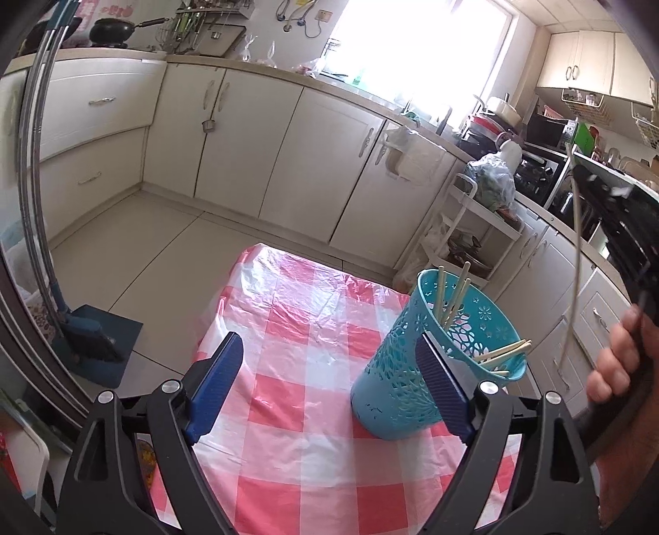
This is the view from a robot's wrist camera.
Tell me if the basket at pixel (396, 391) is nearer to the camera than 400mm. Yes.
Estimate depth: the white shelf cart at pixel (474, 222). 110.1cm.
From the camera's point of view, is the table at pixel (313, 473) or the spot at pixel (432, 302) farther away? The spot at pixel (432, 302).
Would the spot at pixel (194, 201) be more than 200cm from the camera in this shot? No.
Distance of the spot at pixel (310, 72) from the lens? 103.0cm.
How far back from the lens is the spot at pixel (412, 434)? 24.0cm.
